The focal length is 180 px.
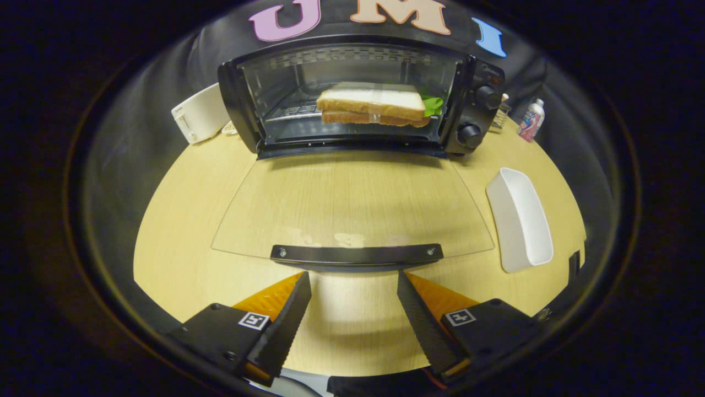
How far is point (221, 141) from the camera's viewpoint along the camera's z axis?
1.009ft

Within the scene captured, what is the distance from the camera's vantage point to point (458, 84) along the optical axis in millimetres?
135

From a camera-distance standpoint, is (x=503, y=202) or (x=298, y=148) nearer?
(x=503, y=202)

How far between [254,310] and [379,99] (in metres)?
0.22

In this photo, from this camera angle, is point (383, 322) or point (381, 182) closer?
point (383, 322)

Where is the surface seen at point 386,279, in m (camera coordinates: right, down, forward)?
(0.028, 0.079, 0.154)

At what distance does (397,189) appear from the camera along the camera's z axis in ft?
0.71

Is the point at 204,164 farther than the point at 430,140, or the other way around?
the point at 204,164

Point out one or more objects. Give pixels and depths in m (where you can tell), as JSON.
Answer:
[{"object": "table", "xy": [182, 232]}, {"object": "black toaster oven", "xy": [473, 105], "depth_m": 0.150}, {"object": "black door handle", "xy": [357, 255], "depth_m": 0.143}, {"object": "white rectangular tray", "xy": [520, 220]}, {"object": "small can", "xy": [531, 119]}, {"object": "white toaster", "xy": [201, 113]}]

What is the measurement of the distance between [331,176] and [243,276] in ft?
0.57

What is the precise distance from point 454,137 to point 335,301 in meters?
0.26

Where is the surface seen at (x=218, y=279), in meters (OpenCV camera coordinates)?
(-0.153, 0.093, 0.139)

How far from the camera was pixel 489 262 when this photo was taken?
0.516 feet

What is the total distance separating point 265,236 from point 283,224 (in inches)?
1.00

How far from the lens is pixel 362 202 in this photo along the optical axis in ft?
0.67

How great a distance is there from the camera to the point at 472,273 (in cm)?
15.2

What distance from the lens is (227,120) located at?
346 mm

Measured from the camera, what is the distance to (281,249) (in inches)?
5.65
